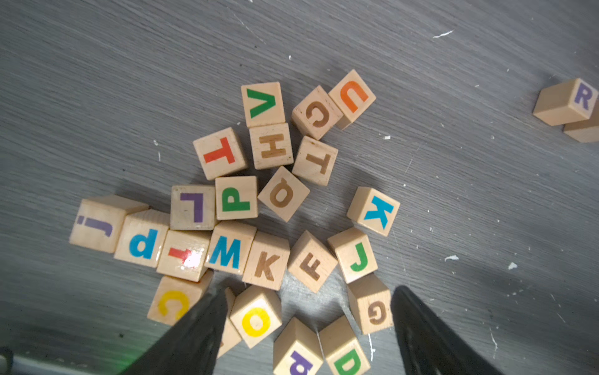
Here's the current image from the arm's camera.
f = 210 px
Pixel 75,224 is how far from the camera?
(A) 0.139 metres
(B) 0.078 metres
A
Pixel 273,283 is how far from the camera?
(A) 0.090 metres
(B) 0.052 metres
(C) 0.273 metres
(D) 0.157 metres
D
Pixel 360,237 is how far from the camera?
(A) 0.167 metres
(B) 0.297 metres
A
